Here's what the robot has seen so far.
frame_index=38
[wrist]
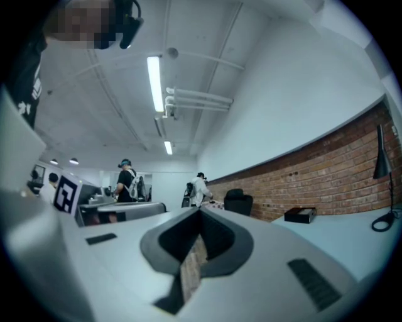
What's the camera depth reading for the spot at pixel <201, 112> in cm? 232 centimeters
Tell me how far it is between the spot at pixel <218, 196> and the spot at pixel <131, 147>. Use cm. 513 centimeters
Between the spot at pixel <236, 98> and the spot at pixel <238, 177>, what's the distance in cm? 150 centimeters
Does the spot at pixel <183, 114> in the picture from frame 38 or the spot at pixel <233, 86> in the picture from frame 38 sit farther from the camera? the spot at pixel <183, 114> in the picture from frame 38
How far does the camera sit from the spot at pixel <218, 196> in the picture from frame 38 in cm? 265 centimeters
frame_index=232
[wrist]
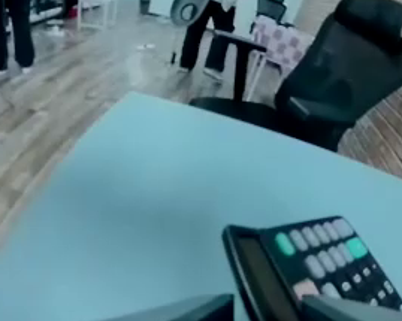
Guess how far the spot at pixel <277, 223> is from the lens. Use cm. 17 centimeters
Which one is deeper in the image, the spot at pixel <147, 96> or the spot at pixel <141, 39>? the spot at pixel <141, 39>
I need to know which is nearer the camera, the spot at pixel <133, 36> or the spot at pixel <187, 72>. the spot at pixel <187, 72>
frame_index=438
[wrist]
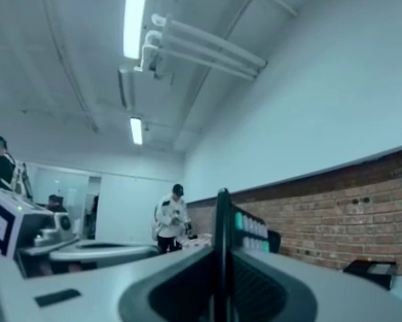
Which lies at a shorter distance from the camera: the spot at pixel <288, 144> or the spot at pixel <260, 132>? the spot at pixel <288, 144>
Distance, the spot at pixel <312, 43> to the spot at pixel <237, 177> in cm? 153 centimeters
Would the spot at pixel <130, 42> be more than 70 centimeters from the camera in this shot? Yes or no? yes
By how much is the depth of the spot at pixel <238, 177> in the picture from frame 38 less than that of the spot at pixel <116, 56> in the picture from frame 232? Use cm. 57 centimeters
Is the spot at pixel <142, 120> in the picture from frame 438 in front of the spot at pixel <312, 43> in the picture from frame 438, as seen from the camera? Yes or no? no
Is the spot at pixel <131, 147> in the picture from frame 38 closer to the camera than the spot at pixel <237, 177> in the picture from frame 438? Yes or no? no
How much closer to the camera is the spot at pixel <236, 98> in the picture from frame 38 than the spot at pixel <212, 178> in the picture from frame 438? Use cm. 98 centimeters
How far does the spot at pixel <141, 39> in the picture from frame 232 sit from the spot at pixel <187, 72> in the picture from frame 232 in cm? 109 centimeters
